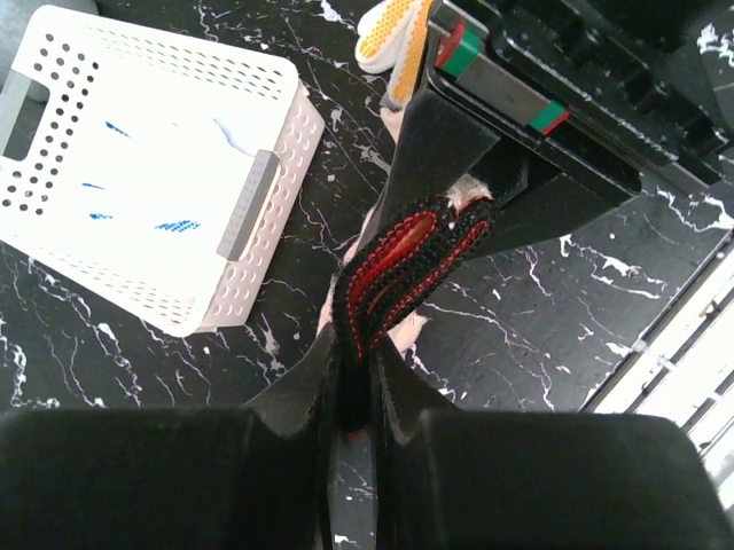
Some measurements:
Along the camera's viewing axis, point x=270, y=374 is 381 millimetres out.
Along the camera's viewing axis, the storage basket near x=251, y=204 is 308 millimetres out.
Along the camera's viewing axis, point x=401, y=313 is 128 millimetres out.
Along the camera's viewing axis, point x=606, y=334 is 303 millimetres out.
Along the camera's viewing axis, point x=351, y=332 is 122 millimetres out.
